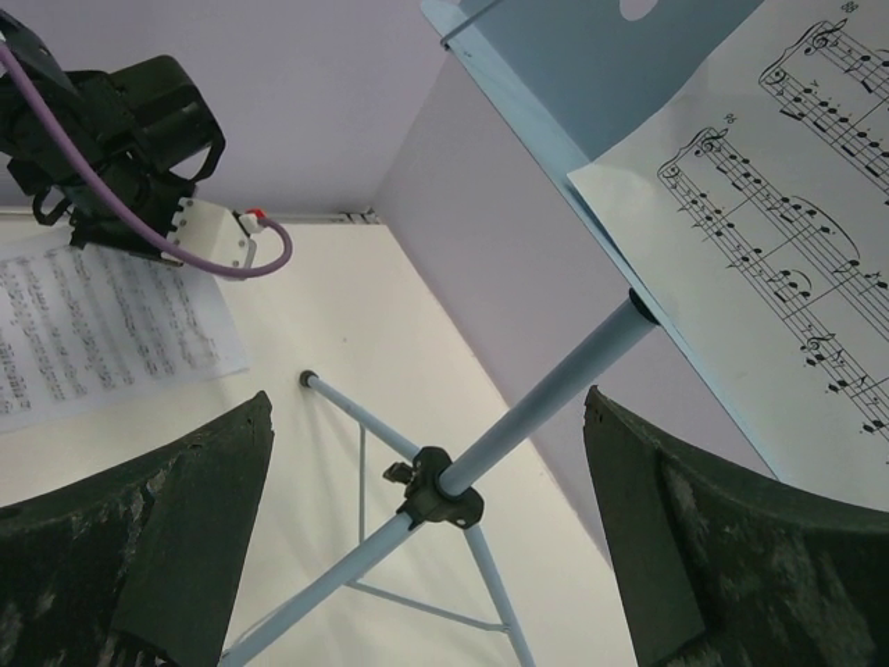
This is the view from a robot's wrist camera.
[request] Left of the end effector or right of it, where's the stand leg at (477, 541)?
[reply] Right for the stand leg at (477, 541).
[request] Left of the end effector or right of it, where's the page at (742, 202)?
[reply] Right for the page at (742, 202).
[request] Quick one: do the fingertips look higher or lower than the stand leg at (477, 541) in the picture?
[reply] In the picture, the fingertips appear higher than the stand leg at (477, 541).
